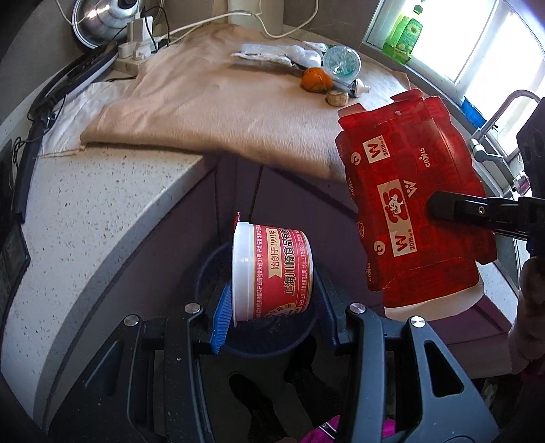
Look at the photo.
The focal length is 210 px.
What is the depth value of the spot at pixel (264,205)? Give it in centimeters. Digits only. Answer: 38.3
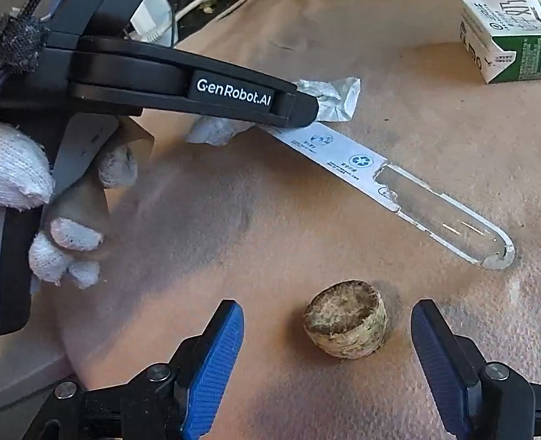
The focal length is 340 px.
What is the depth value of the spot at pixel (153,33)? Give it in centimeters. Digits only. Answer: 32.8
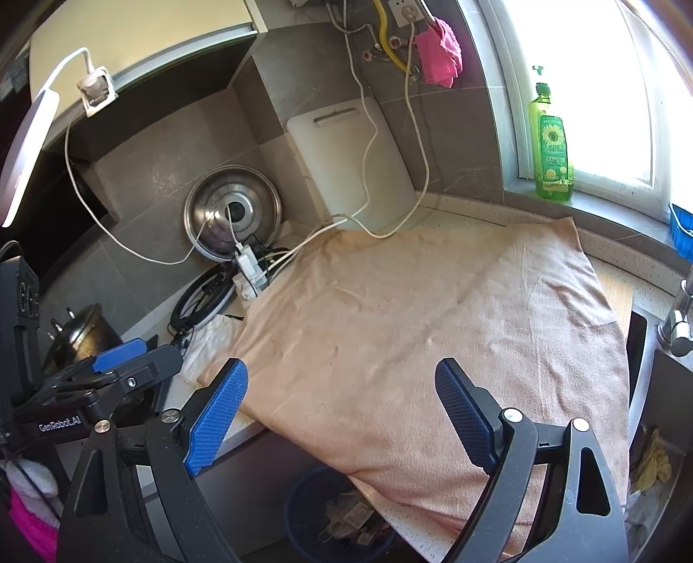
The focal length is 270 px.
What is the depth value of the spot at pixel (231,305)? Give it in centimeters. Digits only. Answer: 61.6
